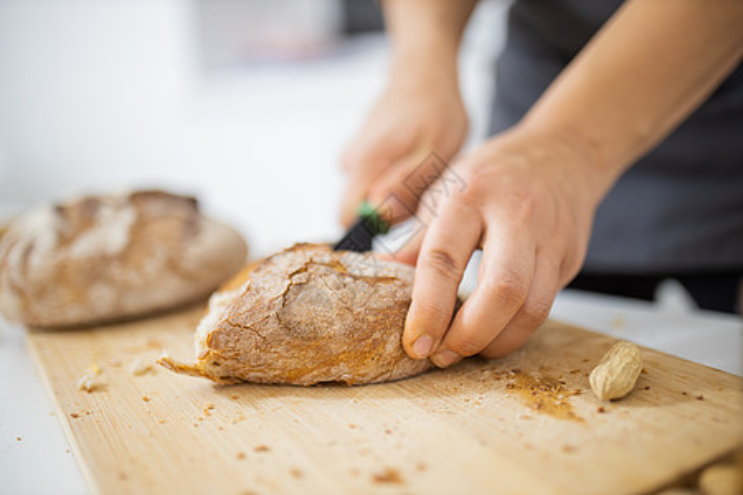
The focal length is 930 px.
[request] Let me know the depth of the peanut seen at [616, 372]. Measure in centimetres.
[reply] 52.4 centimetres
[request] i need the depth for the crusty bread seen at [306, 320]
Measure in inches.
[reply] 22.3 inches
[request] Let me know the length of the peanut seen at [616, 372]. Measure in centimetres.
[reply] 3.6 centimetres
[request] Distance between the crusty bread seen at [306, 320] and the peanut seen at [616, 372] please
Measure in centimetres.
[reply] 18.6 centimetres
